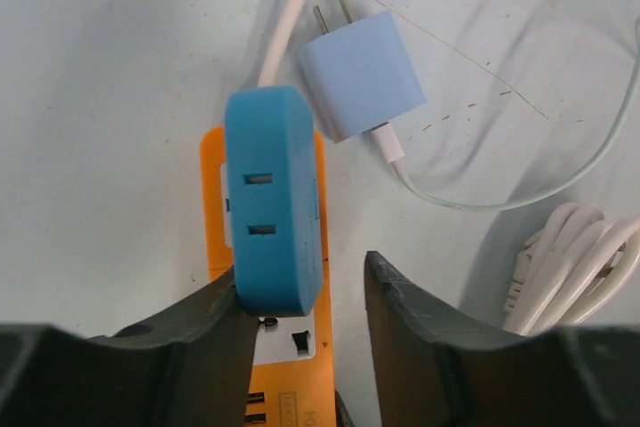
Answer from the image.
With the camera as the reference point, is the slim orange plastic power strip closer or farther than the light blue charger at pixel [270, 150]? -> Farther
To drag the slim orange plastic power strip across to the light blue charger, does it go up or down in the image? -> Up
